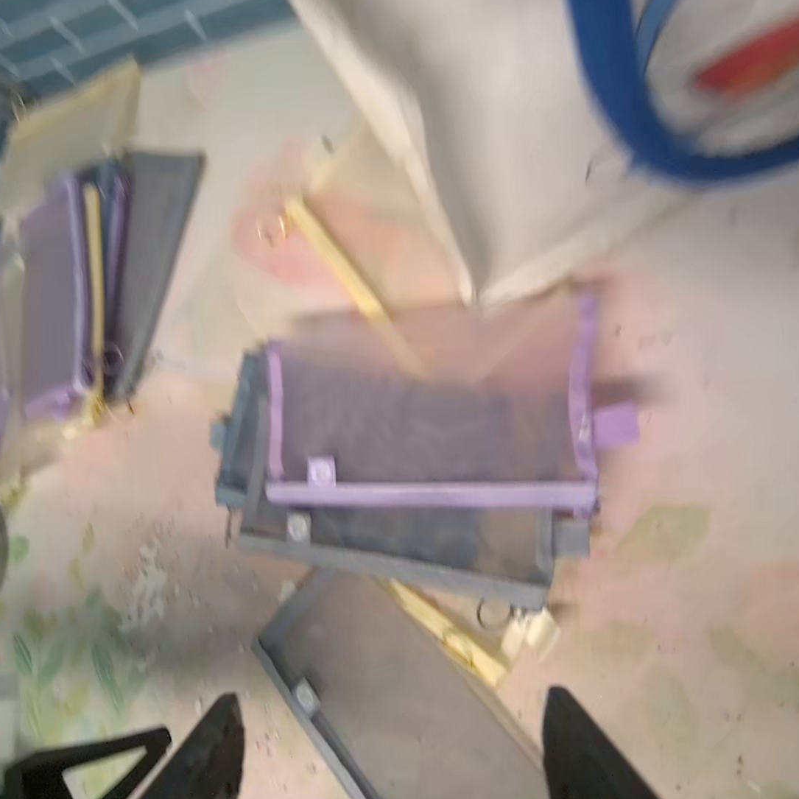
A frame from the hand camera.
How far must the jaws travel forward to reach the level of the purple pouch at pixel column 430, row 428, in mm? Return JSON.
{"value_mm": 251}
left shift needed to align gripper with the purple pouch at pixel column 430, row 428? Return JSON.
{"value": false}
